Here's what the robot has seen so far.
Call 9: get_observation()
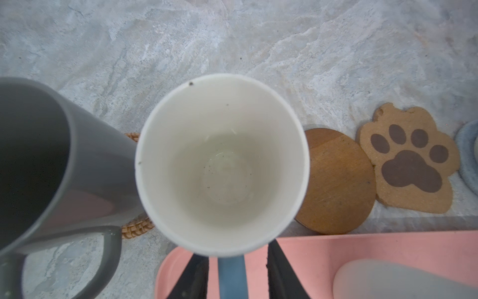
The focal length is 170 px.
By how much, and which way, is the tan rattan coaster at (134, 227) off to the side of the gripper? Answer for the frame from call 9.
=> 4 in left
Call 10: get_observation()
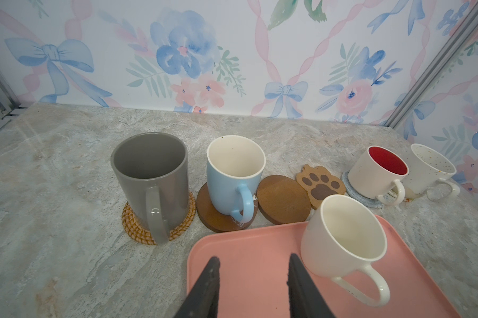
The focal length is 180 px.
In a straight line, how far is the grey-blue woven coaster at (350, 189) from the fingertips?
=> roughly 15 in
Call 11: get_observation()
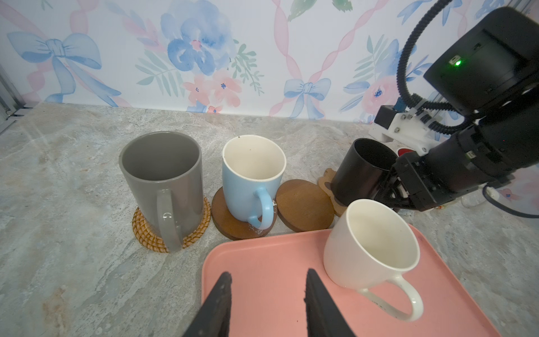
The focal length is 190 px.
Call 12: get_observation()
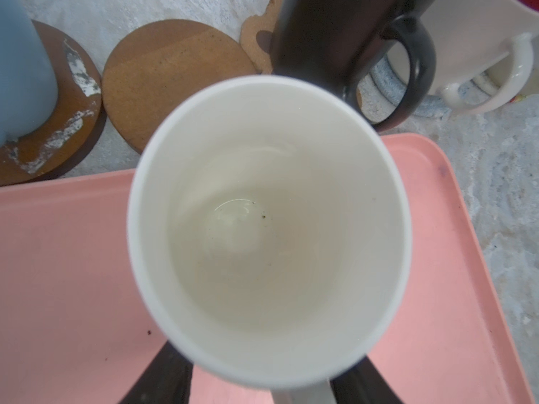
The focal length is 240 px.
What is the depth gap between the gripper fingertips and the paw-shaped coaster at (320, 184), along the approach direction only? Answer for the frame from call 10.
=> roughly 11 in
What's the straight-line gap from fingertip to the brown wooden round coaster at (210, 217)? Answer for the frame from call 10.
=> roughly 8 in
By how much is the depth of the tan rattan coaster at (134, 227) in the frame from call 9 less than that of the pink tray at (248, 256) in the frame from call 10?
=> 4 in
